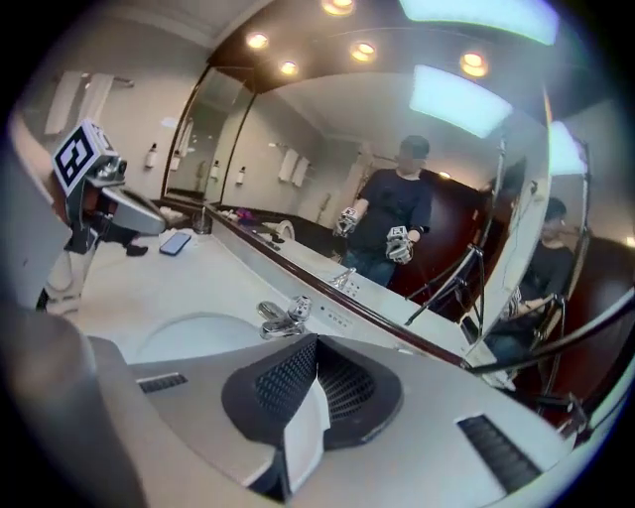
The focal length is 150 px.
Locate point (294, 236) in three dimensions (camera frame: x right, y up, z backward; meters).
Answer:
(-0.347, 0.257, -2.051)

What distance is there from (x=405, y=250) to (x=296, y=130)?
1.733 m

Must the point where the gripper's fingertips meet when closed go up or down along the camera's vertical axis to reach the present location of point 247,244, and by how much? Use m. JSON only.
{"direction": "up", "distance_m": 0.096}

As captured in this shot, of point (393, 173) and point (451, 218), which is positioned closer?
point (393, 173)

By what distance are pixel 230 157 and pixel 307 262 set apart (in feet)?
3.816

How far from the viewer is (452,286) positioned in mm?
416

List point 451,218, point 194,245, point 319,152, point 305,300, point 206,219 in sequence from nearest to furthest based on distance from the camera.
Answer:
point 305,300, point 194,245, point 206,219, point 451,218, point 319,152

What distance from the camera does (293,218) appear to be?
80.13 inches

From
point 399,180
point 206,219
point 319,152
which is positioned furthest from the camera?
point 319,152

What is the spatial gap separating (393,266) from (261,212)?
144.4cm

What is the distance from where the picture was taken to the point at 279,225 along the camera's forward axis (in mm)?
1670

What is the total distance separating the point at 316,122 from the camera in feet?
4.916

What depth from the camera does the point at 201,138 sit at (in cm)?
94.2

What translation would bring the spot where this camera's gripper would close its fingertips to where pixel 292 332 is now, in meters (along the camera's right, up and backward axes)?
(-0.055, -0.126, -0.213)

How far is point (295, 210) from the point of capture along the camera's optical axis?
2036 mm

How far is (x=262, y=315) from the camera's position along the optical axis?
1.295ft

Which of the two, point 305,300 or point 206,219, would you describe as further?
point 206,219

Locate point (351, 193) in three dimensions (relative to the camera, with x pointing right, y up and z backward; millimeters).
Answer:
(458, 863, -1998)

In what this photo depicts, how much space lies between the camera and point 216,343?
29.1 cm

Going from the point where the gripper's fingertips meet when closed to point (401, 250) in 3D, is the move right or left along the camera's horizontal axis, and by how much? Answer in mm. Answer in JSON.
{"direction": "right", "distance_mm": 364}

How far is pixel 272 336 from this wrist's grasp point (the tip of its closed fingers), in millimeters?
197

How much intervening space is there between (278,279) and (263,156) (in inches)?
54.71

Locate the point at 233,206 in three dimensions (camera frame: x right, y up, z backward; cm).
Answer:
(-84.4, 47.7, -132.4)

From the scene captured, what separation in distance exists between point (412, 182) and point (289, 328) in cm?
103.0

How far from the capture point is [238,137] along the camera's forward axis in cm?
101.9

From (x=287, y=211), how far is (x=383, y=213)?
1353 millimetres

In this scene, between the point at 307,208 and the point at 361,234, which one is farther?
the point at 307,208
